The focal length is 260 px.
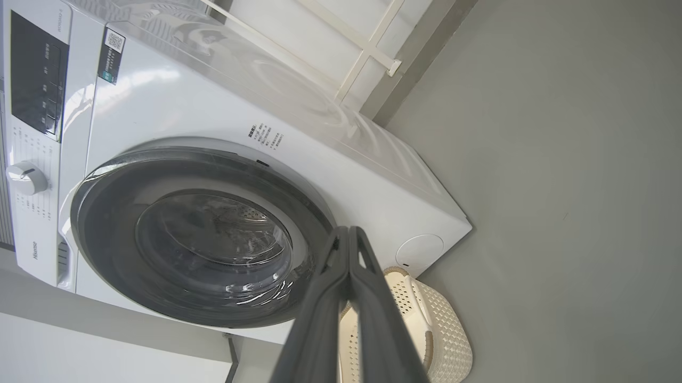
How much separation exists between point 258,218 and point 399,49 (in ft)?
3.240

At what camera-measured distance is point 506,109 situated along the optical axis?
596 mm

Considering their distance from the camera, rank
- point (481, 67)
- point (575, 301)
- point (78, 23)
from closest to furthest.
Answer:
point (78, 23) → point (575, 301) → point (481, 67)

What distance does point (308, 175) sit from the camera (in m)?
0.424

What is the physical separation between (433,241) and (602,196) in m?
0.277

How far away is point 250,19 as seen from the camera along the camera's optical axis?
0.927m

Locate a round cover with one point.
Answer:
(420, 254)

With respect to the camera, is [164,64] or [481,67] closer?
[164,64]

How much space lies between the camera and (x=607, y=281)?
0.329m

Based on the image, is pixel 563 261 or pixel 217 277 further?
pixel 217 277

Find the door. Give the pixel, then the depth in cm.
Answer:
(106, 223), 40.0 cm

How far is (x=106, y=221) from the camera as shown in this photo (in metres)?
0.399

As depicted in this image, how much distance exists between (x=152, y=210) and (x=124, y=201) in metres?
0.050

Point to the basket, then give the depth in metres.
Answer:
[442, 330], 0.385 metres

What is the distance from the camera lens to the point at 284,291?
55.7cm

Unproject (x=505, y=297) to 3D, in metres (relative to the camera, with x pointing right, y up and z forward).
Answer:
(0.283, -0.177, 0.440)

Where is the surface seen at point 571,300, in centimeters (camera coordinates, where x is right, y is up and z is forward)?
(32.7, -15.1, 35.7)

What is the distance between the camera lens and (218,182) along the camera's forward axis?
1.204 feet

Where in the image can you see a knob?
(26, 177)

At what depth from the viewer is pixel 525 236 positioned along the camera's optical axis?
1.475 ft

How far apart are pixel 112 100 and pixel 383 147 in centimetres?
46.4

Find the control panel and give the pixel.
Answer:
(39, 74)
